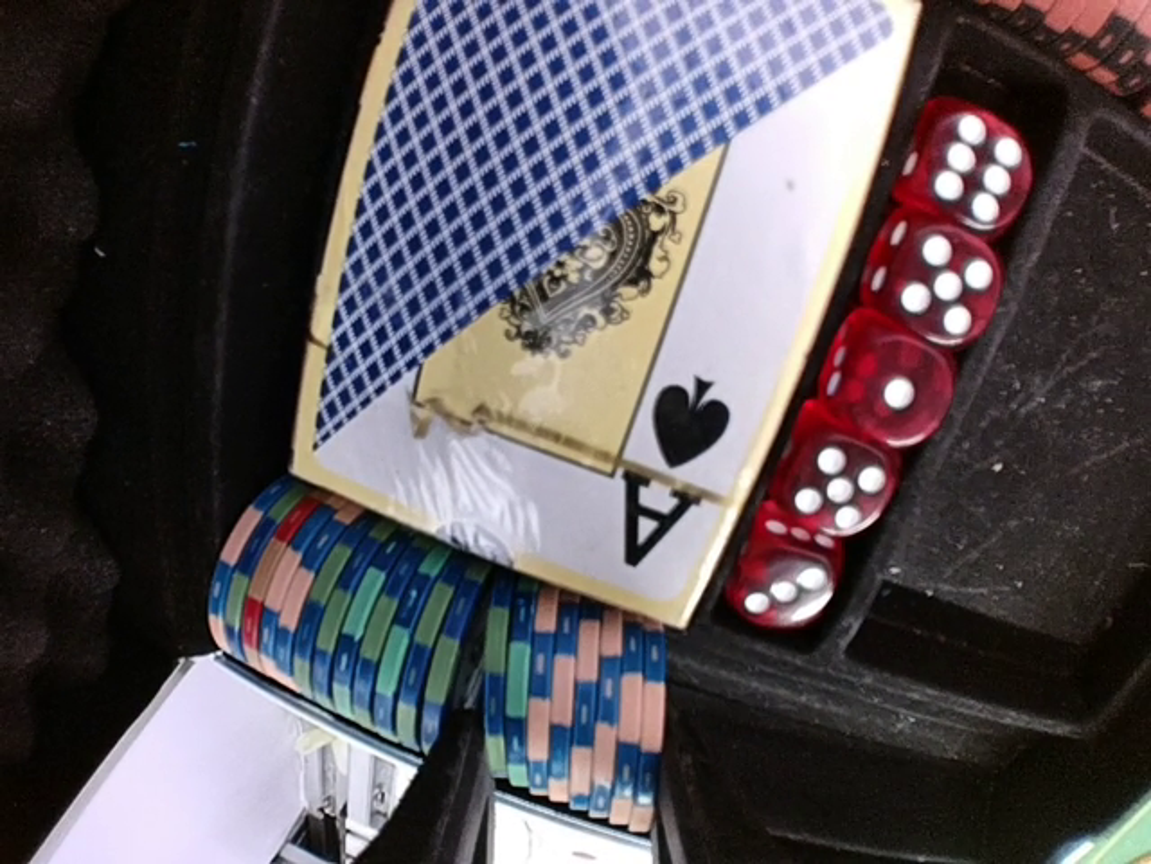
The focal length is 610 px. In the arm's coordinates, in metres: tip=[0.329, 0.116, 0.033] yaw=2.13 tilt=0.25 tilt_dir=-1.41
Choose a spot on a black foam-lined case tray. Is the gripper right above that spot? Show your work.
Black foam-lined case tray: pixel (912, 769)
Spot straight below the gripper: (572, 735)
Offset right in the picture ≈ 0.076 m
Offset up in the picture ≈ -0.033 m
Picture right, in the arm's axes = (cos(yaw), sin(yaw)) = (cos(2.13), sin(2.13)) = (-0.531, 0.848)
Picture up, in the arm's axes = (-sin(yaw), cos(yaw)) = (-0.848, -0.531)
Move = offset right × picture right + offset up × picture up = 0.076 × (-0.531, 0.848) + (-0.033) × (-0.848, -0.531) = (-0.012, 0.082) m
Goal = tip + move = (0.329, 0.116) + (-0.012, 0.082) = (0.317, 0.198) m
Distance to move = √((-0.012)² + 0.082²) = 0.083 m
Lined up (within 0.02 m)? 0.083 ≥ 0.02, so no
